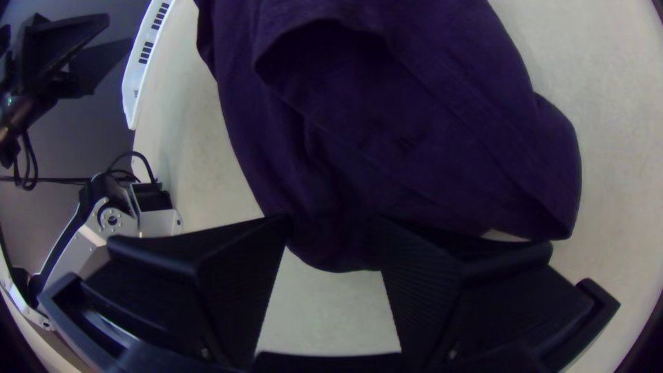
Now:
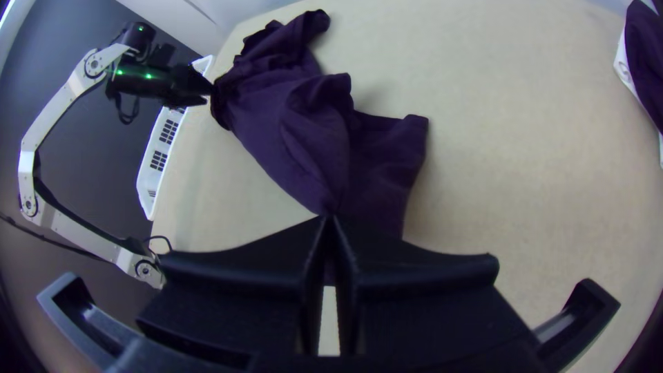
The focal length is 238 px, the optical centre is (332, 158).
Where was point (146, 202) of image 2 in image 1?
[129, 106]
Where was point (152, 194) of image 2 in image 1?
[136, 95]
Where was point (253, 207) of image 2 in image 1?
hidden
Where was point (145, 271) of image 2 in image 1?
[112, 220]
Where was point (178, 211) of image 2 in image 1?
[164, 114]
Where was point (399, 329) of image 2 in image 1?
on the gripper
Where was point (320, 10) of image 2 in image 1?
out of view
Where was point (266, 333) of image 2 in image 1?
on the gripper
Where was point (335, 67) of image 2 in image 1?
out of view
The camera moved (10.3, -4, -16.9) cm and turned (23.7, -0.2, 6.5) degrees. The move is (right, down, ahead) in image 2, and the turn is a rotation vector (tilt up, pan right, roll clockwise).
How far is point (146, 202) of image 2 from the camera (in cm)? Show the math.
Match in image 1: (129, 106)
Lens distortion: too large to triangulate
Depth: about 63.6 cm
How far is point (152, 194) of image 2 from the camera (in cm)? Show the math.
Match in image 1: (136, 95)
Lens distortion: too large to triangulate
Depth: about 72.8 cm
